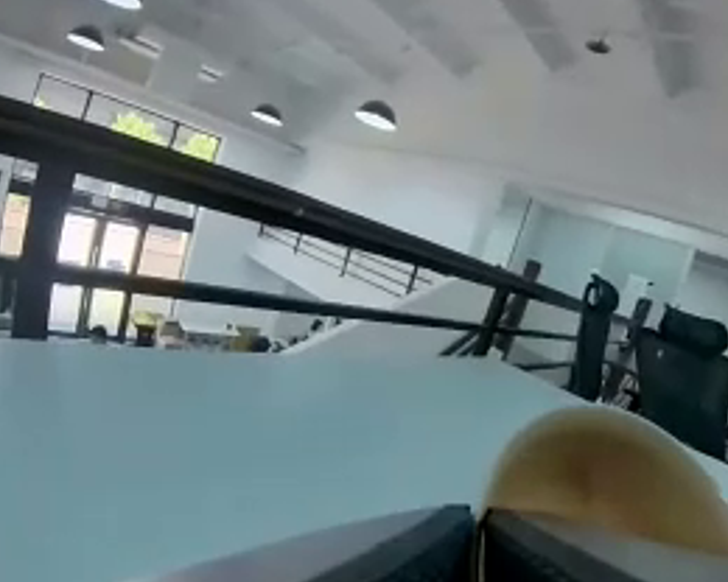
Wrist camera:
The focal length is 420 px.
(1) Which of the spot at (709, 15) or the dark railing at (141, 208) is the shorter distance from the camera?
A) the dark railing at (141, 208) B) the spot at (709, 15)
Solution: B
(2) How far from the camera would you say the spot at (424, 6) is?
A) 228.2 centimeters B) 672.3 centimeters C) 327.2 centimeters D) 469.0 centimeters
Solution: D
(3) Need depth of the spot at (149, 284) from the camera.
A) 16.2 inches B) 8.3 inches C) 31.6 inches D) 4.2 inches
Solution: C
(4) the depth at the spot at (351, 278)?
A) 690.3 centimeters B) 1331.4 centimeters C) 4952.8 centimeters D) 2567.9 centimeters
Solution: A
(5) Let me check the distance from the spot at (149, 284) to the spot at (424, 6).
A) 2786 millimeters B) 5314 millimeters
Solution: B
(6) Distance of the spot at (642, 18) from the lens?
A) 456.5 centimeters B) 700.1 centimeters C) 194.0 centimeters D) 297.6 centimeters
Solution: D
